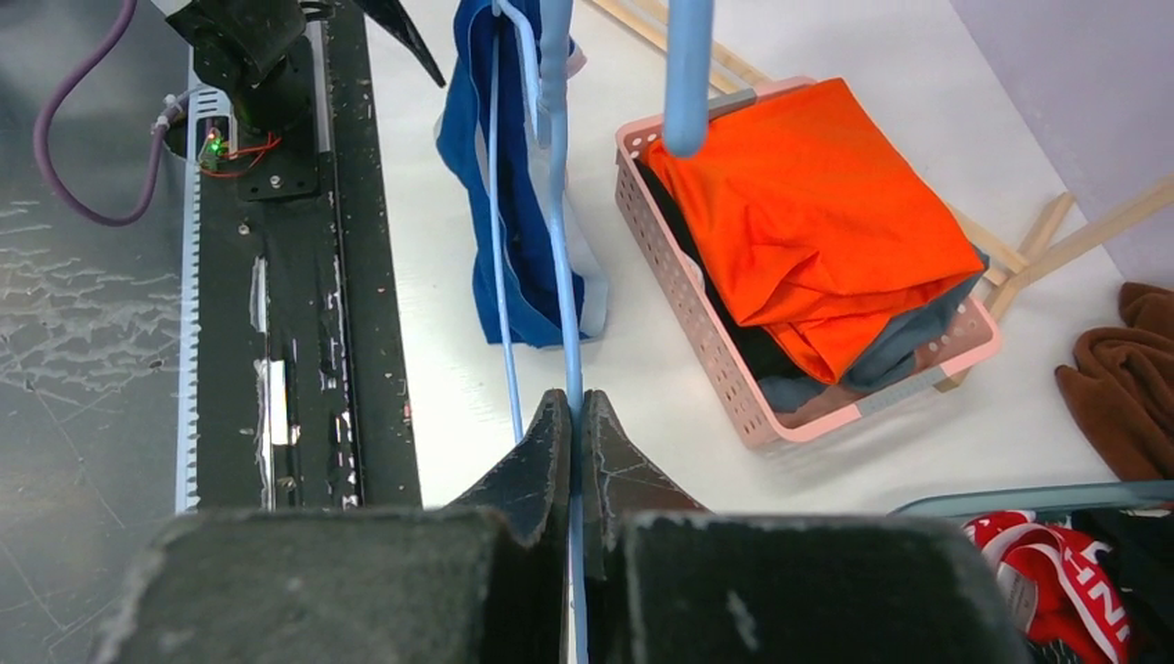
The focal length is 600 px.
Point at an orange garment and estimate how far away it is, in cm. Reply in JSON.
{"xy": [834, 245], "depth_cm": 45.7}
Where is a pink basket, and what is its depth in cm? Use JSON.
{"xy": [947, 356], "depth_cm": 48.5}
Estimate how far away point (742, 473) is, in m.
0.48
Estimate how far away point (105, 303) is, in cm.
48.9
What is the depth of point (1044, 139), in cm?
65.2
